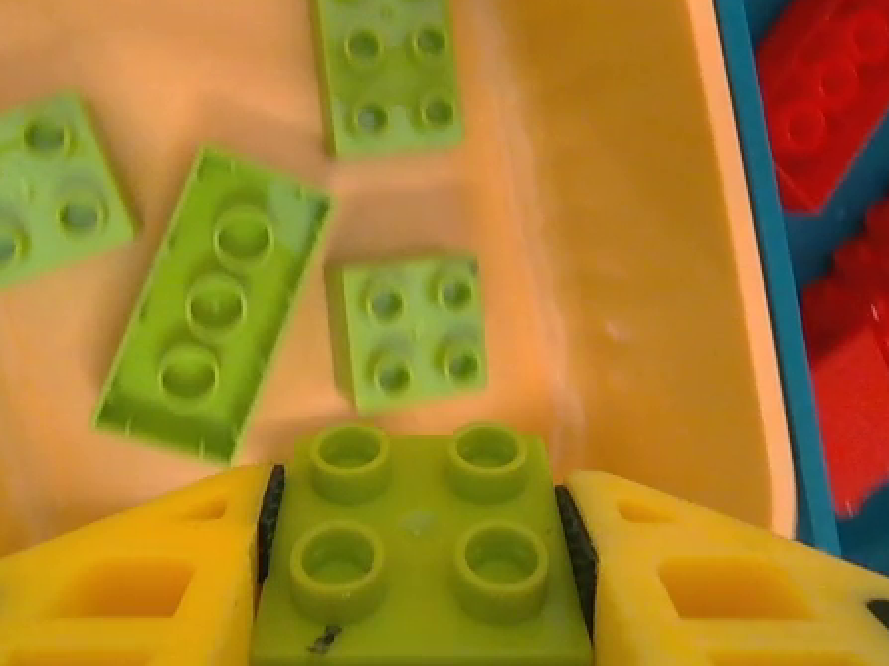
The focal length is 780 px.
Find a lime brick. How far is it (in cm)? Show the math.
Location: (418, 579)
Opposite edges: (271, 561), (567, 561)
Size in the image = 567 − 271 = 296 px
Actual size ≈ 2.9 cm
Depth = focal length × actual size ÷ size in the image = 780 × 2.9 ÷ 296 = 7.6 cm
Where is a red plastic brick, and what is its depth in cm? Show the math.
Location: (848, 42)
Opposite edges: (768, 36), (884, 117)
Size in the image = √((884 − 768)² + (117 − 36)²) = 141 px
Actual size ≈ 3.7 cm
Depth = focal length × actual size ÷ size in the image = 780 × 3.7 ÷ 141 = 20.5 cm
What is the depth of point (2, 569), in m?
0.066
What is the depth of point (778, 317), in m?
0.149
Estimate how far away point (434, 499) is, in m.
0.085
